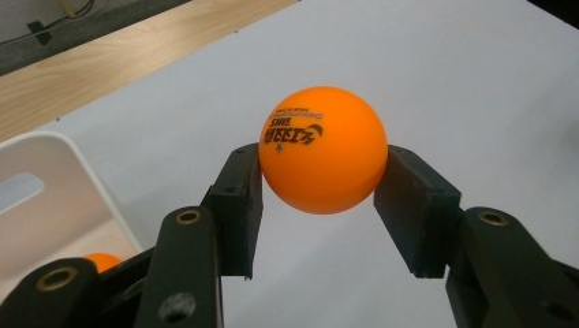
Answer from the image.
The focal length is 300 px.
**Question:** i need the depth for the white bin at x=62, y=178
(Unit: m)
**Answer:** ~0.181 m

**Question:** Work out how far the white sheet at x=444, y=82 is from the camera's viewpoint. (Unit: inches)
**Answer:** ~13.5 in

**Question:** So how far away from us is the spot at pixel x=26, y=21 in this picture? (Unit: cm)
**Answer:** ~127.1 cm

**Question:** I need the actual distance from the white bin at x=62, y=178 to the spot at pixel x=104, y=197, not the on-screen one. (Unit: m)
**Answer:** ~0.066 m

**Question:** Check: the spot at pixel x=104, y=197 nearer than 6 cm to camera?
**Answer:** No

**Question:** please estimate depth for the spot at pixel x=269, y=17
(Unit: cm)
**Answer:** ~36.2 cm

